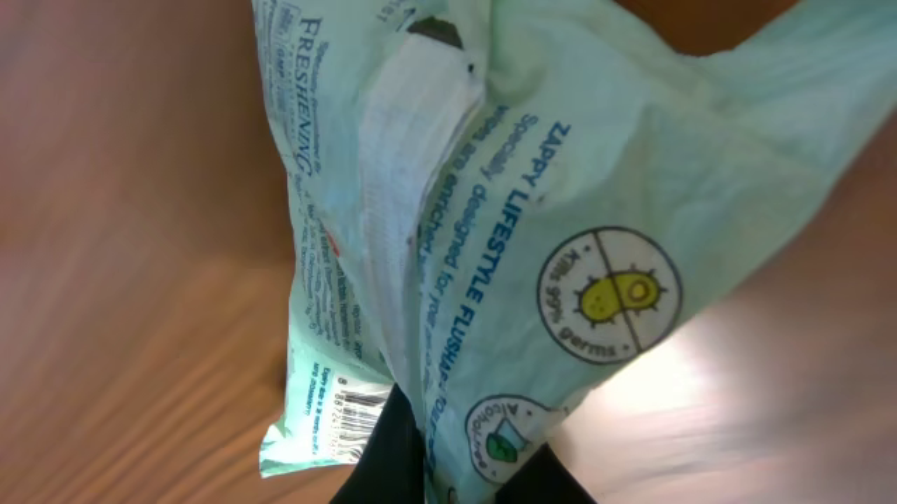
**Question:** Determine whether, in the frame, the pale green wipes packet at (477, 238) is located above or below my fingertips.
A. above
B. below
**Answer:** A. above

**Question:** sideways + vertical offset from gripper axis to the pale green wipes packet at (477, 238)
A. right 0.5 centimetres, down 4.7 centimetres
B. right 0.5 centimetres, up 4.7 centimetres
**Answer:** B. right 0.5 centimetres, up 4.7 centimetres

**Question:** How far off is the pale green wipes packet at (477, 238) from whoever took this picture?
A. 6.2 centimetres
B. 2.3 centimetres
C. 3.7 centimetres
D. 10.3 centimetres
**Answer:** A. 6.2 centimetres

